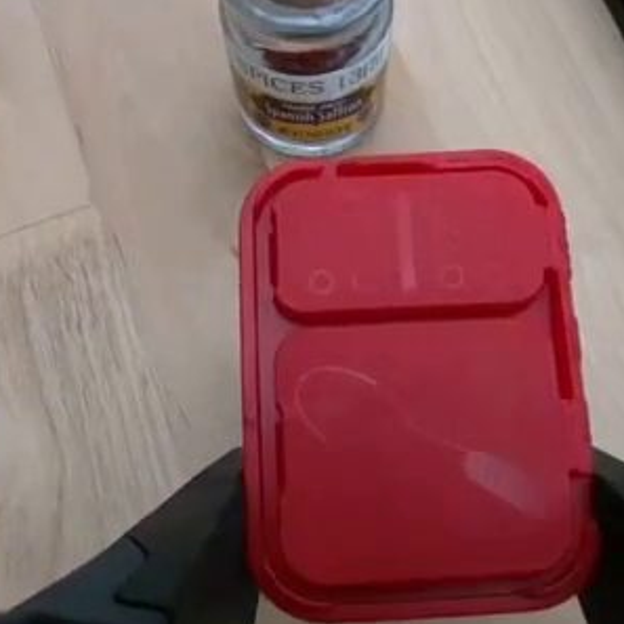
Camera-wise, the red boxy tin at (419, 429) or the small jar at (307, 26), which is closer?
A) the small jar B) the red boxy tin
B
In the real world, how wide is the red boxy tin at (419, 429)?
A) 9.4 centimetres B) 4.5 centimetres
B
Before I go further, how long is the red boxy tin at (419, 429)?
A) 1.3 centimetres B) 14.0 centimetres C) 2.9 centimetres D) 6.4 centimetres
D
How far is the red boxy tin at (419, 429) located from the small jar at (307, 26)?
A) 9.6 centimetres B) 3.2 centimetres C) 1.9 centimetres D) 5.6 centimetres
A
